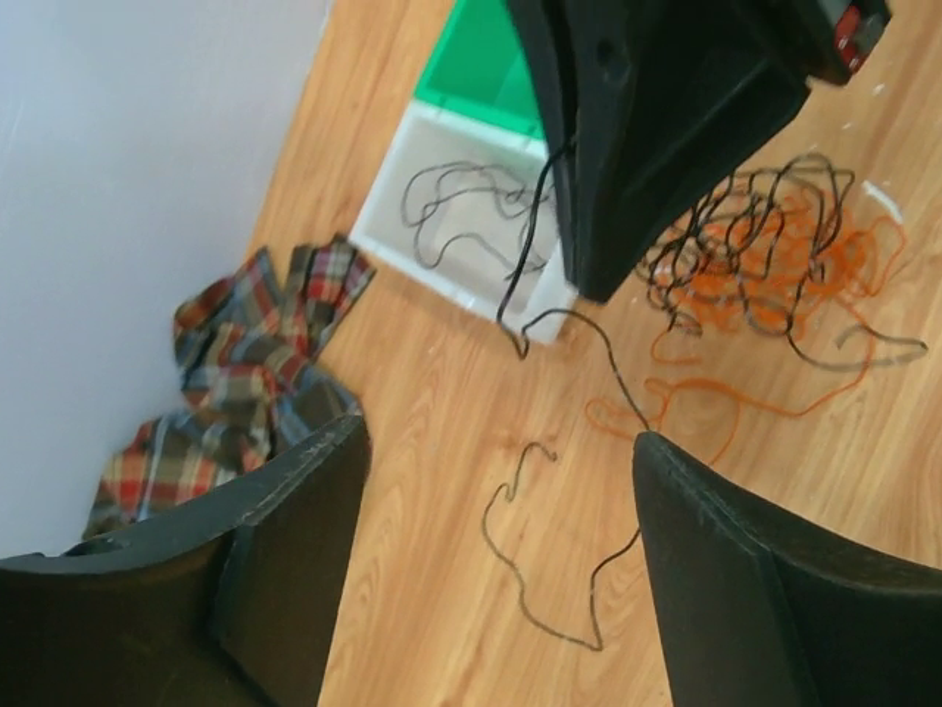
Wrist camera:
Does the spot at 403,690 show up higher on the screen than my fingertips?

no

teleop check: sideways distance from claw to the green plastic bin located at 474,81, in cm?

2.9 cm to the left

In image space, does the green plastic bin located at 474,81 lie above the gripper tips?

yes

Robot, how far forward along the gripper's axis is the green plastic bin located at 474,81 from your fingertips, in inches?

approx. 16.5 in

